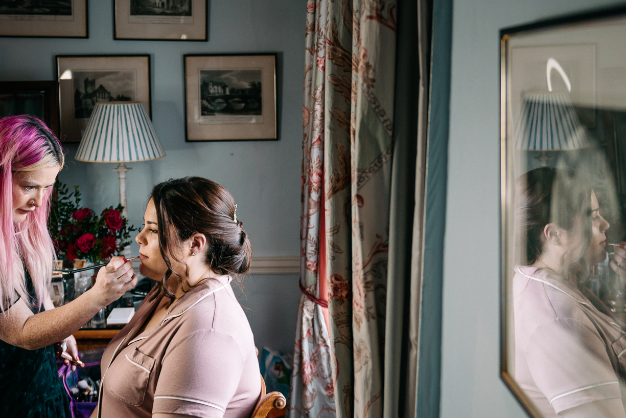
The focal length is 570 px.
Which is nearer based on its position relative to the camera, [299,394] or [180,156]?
[299,394]

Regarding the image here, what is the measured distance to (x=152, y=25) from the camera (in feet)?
9.58

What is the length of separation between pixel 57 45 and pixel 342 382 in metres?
2.39

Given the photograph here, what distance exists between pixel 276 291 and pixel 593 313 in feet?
8.61

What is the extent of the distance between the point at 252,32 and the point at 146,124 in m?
0.73

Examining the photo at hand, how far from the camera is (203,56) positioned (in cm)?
294

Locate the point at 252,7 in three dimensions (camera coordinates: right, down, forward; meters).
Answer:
(-0.31, -1.05, 2.90)

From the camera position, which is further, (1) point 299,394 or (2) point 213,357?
(1) point 299,394

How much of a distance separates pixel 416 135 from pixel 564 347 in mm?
641

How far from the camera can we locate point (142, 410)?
1.37m

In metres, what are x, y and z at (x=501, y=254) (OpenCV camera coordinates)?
(0.28, 0.07, 0.84)

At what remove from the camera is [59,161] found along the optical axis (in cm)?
179

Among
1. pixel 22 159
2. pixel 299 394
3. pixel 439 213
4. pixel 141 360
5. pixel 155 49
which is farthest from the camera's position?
pixel 155 49

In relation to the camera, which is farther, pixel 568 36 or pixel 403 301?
pixel 403 301

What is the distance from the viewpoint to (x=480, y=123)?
92cm

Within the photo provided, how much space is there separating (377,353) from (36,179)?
1.13 m

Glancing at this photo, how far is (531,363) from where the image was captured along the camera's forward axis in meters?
0.75

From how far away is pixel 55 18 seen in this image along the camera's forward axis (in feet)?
9.53

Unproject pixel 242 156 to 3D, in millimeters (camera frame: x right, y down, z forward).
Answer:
(-371, -285, 3044)

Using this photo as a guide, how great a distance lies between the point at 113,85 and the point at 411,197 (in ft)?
7.27

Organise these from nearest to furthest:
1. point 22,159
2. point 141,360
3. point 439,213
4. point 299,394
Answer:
point 439,213
point 141,360
point 22,159
point 299,394

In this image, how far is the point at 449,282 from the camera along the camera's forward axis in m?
1.10

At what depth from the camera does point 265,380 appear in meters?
2.80
